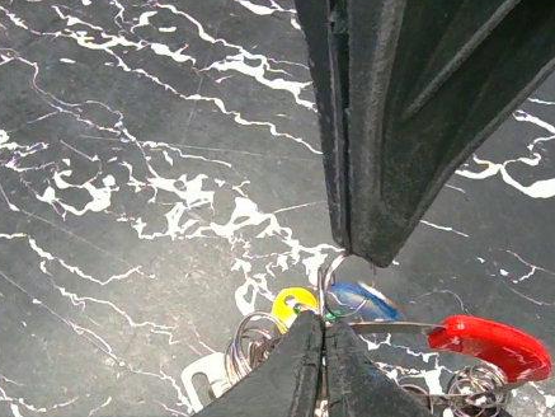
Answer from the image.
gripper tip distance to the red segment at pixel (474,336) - 5 centimetres
